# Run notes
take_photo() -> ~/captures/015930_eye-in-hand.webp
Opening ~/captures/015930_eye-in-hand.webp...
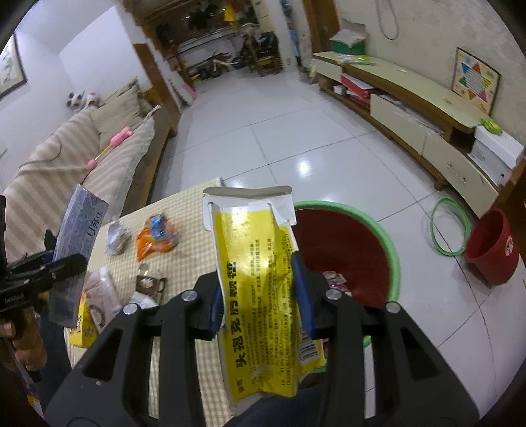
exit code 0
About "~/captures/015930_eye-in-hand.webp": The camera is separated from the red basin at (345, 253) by 320 mm.
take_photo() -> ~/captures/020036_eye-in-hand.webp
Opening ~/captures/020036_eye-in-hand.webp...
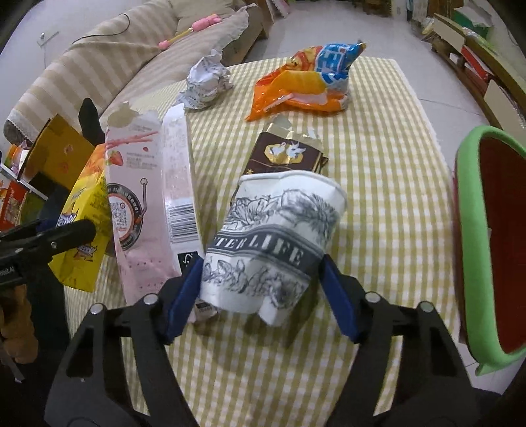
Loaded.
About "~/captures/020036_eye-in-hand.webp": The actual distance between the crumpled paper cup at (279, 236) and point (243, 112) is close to 174 mm.
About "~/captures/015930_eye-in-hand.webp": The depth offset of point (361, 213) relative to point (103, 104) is -1000 mm.
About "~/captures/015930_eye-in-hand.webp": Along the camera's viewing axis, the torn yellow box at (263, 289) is 94 mm out.
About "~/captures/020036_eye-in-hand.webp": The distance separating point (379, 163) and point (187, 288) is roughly 161 mm.
